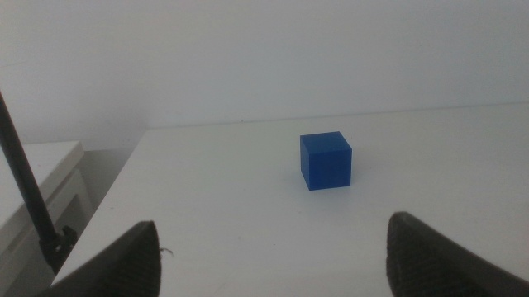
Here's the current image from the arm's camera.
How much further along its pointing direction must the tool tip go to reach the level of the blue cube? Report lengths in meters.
0.289
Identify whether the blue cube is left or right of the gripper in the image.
right
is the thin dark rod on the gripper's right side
nope
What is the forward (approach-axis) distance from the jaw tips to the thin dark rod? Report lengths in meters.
0.293
